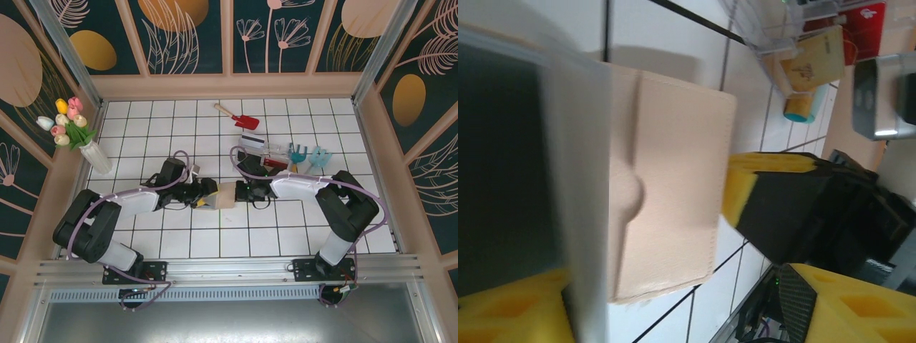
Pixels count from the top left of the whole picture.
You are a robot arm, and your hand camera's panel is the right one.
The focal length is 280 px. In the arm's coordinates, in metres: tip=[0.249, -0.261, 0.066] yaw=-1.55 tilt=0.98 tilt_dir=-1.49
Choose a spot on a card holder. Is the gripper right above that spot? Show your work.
Card holder: at (672, 186)
Going straight down, the gripper lands at: (606, 234)
Gap right in the picture ≈ 0.034 m
Gap up in the picture ≈ 0.010 m
Picture right, in the arm's axes = (cos(yaw), sin(yaw)) = (cos(-1.55), sin(-1.55)) = (0.021, -1.000)
Picture up, in the arm's axes = (-sin(yaw), cos(yaw)) = (1.000, 0.021)
Move = gap right · picture right + gap up · picture up = 0.034 · (0.021, -1.000) + 0.010 · (1.000, 0.021) = (0.011, -0.034) m
Goal = tip + move = (0.249, -0.261) + (0.011, -0.034) = (0.260, -0.295) m
Distance to move = √(0.011² + (-0.034)²) = 0.036 m
Lined up (within 0.02 m)? 0.036 ≥ 0.02, so no
